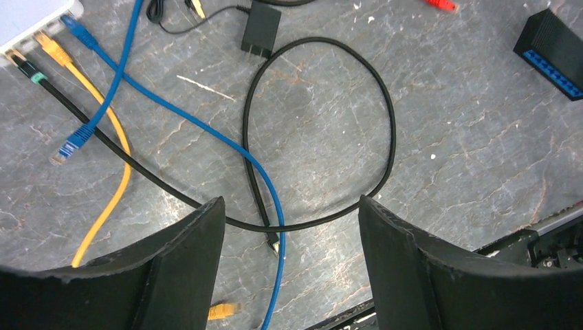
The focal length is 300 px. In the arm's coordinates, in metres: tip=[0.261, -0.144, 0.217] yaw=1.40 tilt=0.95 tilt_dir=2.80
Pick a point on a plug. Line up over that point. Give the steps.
Plug: at (262, 27)
Where the gripper would land: (254, 190)
Offset right in the picture ≈ 0.005 m
Offset up in the picture ≈ 0.182 m
Picture right, in the arm's axes = (cos(yaw), sin(yaw)) = (cos(1.40), sin(1.40)) = (0.170, 0.985)
Picture up, in the arm's axes = (-sin(yaw), cos(yaw)) = (-0.985, 0.170)
Move = offset right × picture right + offset up × picture up = 0.005 × (0.170, 0.985) + 0.182 × (-0.985, 0.170) = (-0.178, 0.036) m
New position = tip + move = (0.261, -0.144) + (-0.178, 0.036) = (0.083, -0.108) m
Distance to move = √((-0.178)² + 0.036²) = 0.182 m
Lined up already (within 0.02 m)? 0.182 ≥ 0.02, so no
